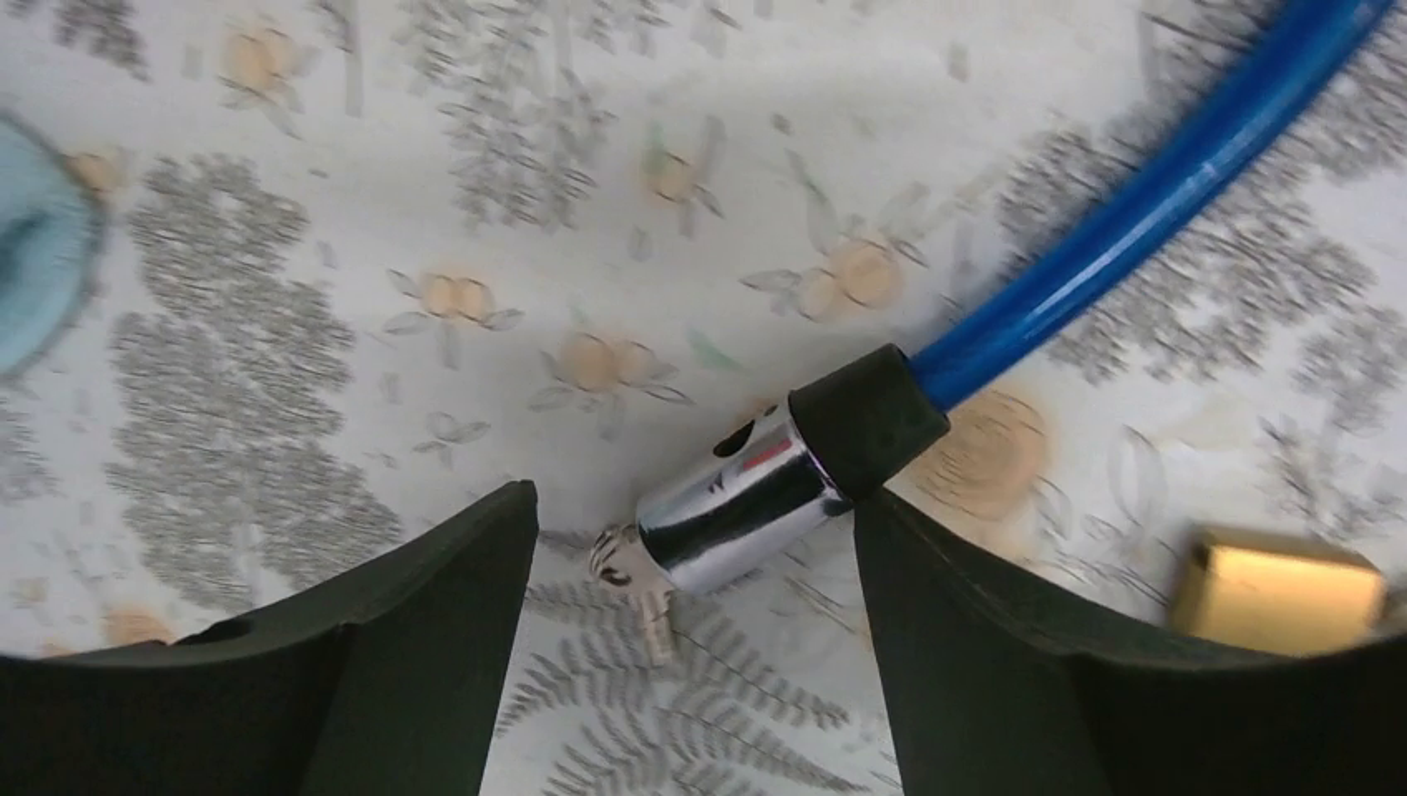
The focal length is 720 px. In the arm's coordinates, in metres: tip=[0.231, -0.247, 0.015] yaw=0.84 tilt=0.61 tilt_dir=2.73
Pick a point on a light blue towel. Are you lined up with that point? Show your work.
Light blue towel: at (50, 216)
Spot straight below the gripper: (696, 495)
Error right in the picture ~ -0.149 m
Error up in the picture ~ 0.055 m
Picture right, in the arm's axes = (cos(yaw), sin(yaw)) = (cos(0.84), sin(0.84)) = (0.667, 0.745)
Picture up, in the arm's axes = (-sin(yaw), cos(yaw)) = (-0.745, 0.667)
Move = error right * picture right + error up * picture up = -0.149 * (0.667, 0.745) + 0.055 * (-0.745, 0.667) = (-0.140, -0.074) m
Target = tip + move = (0.231, -0.247) + (-0.140, -0.074) = (0.091, -0.321) m
Length of the move = sqrt((-0.140)**2 + (-0.074)**2) = 0.158 m
Lined up (within 0.02 m)? 0.158 >= 0.02, so no
